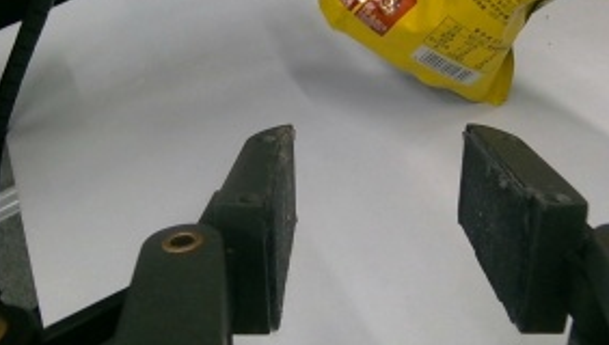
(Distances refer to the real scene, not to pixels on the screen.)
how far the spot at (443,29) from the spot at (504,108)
6.7 centimetres.
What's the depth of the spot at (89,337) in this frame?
6.9 centimetres.
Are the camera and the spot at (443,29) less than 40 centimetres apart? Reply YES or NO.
YES.
